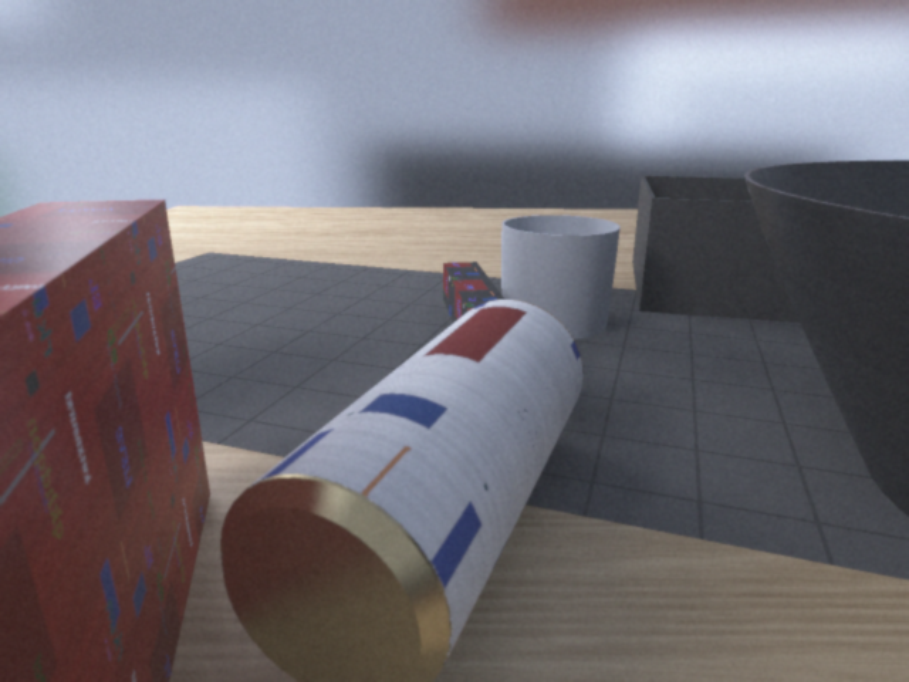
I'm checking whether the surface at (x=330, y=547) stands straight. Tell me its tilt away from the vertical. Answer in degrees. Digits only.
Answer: 0
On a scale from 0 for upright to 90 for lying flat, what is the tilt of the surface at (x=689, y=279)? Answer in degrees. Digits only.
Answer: 0
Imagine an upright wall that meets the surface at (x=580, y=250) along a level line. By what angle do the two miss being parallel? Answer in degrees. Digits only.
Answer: 1
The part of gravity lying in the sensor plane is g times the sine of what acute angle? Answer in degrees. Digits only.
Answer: 70
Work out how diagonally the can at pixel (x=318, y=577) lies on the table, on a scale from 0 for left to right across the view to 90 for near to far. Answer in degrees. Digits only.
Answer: 68
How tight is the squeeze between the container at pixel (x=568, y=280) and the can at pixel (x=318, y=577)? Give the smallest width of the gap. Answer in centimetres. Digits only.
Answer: 10.1
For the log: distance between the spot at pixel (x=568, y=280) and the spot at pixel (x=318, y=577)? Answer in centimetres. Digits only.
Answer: 23.8
